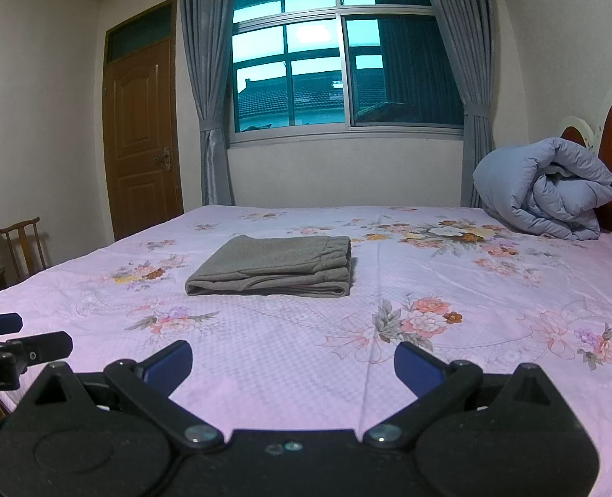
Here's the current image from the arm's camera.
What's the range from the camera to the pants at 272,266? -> Around 0.54 meters
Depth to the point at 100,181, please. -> Around 2.21 meters
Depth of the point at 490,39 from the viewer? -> Around 1.35 meters
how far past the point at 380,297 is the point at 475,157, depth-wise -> Around 1.10 meters
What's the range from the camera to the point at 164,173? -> Around 2.09 meters
